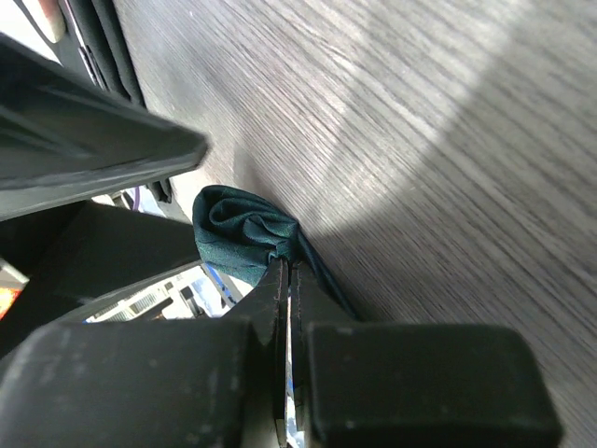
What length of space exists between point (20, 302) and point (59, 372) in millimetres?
169

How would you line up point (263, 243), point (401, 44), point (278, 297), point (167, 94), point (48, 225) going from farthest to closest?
point (167, 94) → point (48, 225) → point (263, 243) → point (278, 297) → point (401, 44)

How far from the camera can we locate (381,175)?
0.085 meters

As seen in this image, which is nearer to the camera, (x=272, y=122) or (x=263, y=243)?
(x=272, y=122)

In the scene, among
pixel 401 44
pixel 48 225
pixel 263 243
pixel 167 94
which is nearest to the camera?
pixel 401 44

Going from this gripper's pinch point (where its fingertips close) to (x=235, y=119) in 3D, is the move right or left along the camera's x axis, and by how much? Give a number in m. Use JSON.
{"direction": "left", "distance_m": 0.022}

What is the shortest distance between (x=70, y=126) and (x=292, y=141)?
0.074 metres

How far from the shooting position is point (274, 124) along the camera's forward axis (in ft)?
0.378

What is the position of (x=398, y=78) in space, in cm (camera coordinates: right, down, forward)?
(1.8, -2.7, 6.7)

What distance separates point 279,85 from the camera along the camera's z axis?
0.101 meters

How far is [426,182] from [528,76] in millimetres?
28

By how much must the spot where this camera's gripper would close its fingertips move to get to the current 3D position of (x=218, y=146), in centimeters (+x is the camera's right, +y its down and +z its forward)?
(-3.5, -5.4, 2.2)

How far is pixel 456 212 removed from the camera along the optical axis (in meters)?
0.072

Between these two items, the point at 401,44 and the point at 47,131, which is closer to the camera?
the point at 401,44

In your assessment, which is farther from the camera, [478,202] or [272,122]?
[272,122]

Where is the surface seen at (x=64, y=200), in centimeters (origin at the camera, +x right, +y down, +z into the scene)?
(-7.5, -0.7, 11.5)

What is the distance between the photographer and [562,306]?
63mm

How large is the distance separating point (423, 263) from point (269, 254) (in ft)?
0.224

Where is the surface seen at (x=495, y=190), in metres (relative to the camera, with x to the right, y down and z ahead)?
(0.034, -0.006, 0.062)

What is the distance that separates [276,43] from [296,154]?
0.033 m

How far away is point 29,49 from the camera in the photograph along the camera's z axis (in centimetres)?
12.3

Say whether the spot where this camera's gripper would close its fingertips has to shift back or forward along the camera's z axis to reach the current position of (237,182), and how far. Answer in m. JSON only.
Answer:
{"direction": "forward", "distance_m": 0.026}

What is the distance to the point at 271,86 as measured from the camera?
104 millimetres

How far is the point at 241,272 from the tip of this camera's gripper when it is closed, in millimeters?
21

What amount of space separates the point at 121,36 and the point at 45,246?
125 millimetres

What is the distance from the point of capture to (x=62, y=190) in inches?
4.36

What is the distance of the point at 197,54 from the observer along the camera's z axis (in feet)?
0.448
